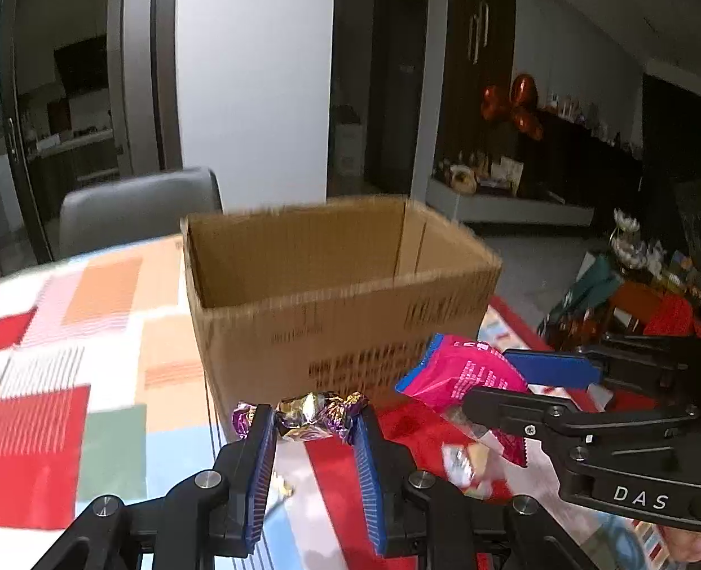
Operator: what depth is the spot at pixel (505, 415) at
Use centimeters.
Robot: About 12.5 centimeters
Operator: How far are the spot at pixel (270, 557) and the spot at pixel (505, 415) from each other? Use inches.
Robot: About 7.5 inches
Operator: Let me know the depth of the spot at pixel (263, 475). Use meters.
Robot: About 0.080 meters
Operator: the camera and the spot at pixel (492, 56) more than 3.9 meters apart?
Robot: Nope
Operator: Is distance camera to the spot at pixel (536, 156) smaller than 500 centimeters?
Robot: Yep
